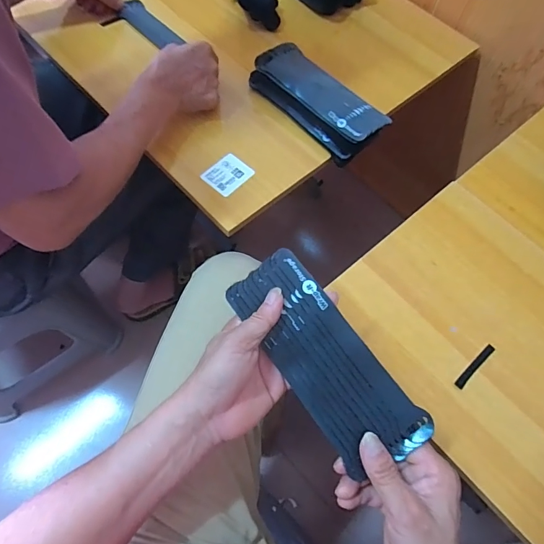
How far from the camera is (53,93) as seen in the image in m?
0.621

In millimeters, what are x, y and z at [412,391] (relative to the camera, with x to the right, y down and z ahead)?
(151, 129, 423)

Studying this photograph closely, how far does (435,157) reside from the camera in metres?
0.925

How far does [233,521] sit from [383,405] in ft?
0.713

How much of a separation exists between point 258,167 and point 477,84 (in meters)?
0.515

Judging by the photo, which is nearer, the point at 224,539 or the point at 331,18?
the point at 224,539

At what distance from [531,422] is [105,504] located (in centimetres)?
42.6

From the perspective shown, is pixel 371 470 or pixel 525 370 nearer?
pixel 371 470

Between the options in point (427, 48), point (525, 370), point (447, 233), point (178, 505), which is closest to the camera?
point (178, 505)

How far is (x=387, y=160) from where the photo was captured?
1.023 meters

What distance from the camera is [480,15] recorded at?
69.1 centimetres

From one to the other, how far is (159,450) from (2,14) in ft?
1.191

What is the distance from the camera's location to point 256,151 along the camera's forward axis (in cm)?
56.3

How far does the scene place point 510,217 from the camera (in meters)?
0.547

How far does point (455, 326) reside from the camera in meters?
0.461

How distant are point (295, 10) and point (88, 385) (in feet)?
2.915

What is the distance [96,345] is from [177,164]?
1.728 ft

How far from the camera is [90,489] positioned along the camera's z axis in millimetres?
300

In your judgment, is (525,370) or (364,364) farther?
(525,370)

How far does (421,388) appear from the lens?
424mm

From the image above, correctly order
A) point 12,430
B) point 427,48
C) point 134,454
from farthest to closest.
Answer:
point 12,430, point 427,48, point 134,454

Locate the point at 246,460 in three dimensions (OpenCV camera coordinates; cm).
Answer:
(-2.8, 21.3, 44.2)

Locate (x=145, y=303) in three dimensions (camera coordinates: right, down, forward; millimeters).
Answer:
(-298, 75, 925)
